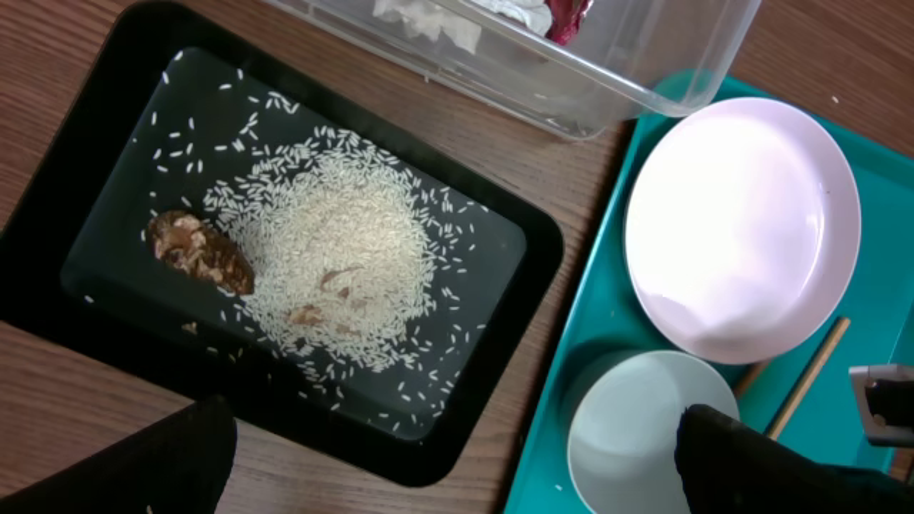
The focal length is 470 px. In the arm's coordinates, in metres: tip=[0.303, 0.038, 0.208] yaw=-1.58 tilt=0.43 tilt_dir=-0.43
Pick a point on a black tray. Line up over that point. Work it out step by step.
Black tray: pixel (74, 256)
Spot straight below the gripper: (398, 289)
Error right in the picture ≈ -0.189 m
Error up in the picture ≈ 0.021 m
Picture right, in the arm's axes = (cos(yaw), sin(yaw)) = (cos(-1.58), sin(-1.58)) = (-0.009, -1.000)
Picture up, in the arm's axes = (-sin(yaw), cos(yaw)) = (1.000, -0.009)
Move = error right × picture right + error up × picture up = -0.189 × (-0.009, -1.000) + 0.021 × (1.000, -0.009) = (0.023, 0.189) m
New position = tip + move = (0.303, 0.038) + (0.023, 0.189) = (0.326, 0.227) m
Distance to move = √(0.023² + 0.189²) = 0.190 m
Already lined up (within 0.02 m)? 0.190 ≥ 0.02, so no
